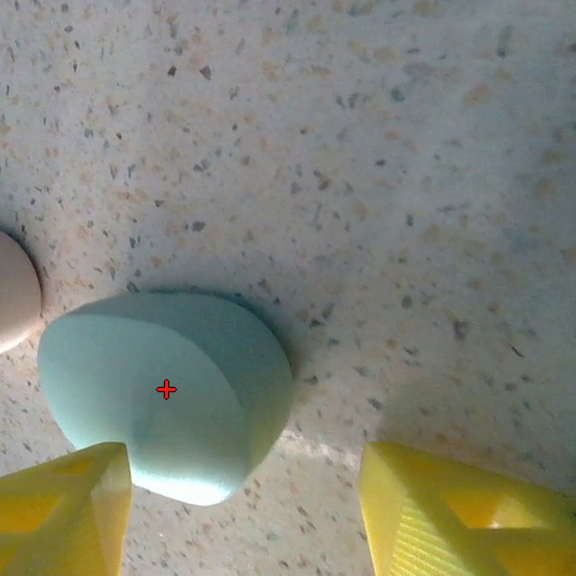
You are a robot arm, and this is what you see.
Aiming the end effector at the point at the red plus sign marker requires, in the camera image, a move up.
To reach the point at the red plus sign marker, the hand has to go left.
